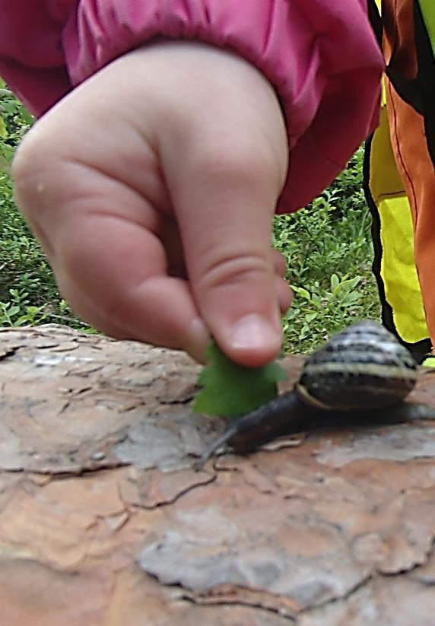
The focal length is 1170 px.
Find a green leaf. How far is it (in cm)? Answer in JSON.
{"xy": [234, 386], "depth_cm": 22.3}
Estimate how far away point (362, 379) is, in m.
0.22
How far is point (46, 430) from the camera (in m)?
0.24
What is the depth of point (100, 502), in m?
0.21
